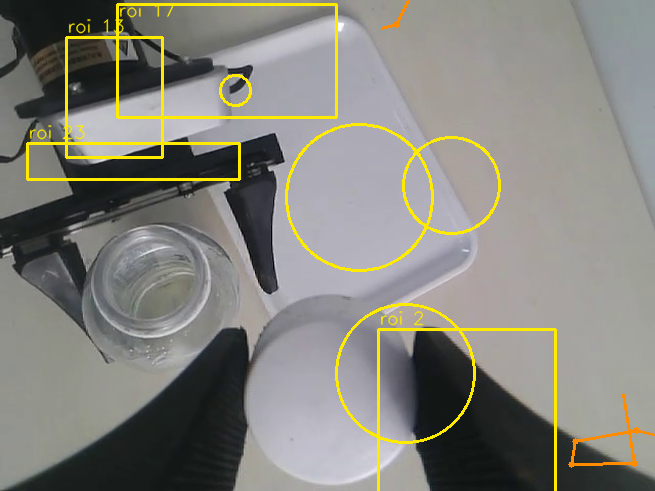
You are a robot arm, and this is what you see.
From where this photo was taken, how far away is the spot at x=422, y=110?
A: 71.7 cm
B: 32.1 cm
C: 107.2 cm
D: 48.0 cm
D
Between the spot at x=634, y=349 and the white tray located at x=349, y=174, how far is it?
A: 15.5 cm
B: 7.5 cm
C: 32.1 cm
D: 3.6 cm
C
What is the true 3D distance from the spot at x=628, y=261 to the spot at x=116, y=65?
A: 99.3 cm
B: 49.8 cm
B
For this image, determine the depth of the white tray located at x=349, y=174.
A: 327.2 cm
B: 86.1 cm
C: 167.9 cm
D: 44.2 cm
D
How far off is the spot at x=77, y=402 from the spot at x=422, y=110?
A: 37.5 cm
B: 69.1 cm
A
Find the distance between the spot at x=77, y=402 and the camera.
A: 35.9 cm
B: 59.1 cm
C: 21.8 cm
A
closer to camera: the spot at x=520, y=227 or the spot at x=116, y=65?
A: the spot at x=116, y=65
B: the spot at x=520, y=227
A
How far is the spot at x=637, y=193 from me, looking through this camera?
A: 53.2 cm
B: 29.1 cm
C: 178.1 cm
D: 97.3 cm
A
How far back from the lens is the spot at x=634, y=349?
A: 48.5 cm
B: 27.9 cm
A
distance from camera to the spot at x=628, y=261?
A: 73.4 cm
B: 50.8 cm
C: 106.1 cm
B
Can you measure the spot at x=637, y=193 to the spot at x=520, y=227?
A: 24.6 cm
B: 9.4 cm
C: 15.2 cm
C
